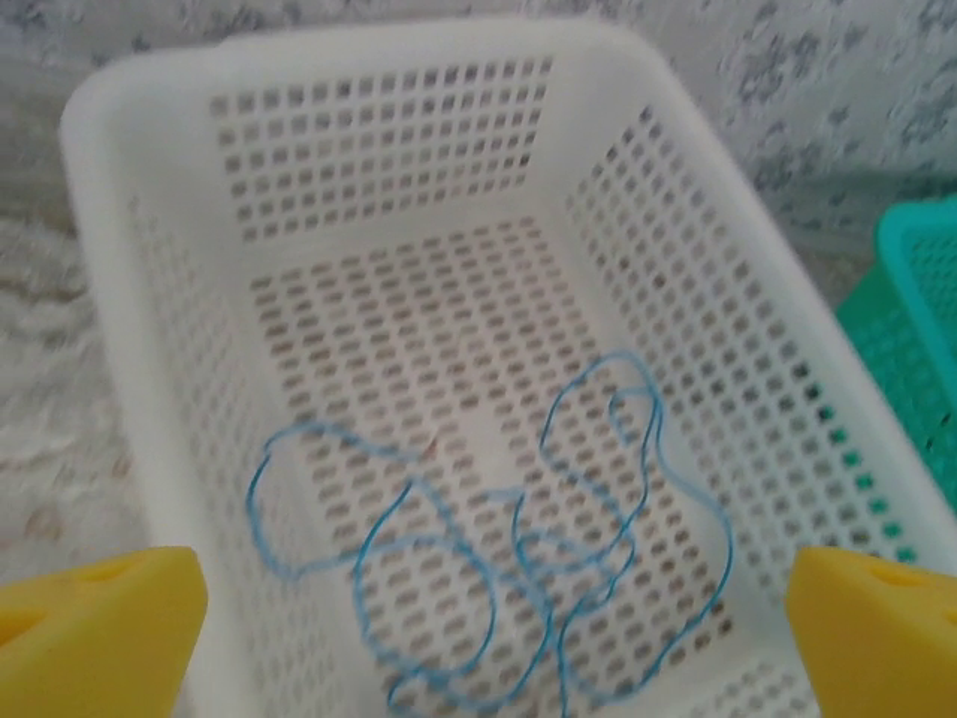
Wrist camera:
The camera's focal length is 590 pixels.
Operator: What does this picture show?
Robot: It shows a gripper's view into a white perforated basket with loose, tangled blue string lying in the bottom.
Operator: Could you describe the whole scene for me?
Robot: A white plastic basket with a grid of holes holds a tangle of thin blue string or cord. Part of a green basket shows at the right, and a pale surface with a dark floral pattern is behind them. Two yellow gripper fingers reach in from the lower left and lower right edges.
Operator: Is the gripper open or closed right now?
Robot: The gripper is open, with its yellow fingers wide apart.
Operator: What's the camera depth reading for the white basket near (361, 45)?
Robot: roughly 25 cm
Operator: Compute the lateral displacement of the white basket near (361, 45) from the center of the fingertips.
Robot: left 6 cm
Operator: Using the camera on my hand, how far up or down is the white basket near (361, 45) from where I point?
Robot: up 9 cm
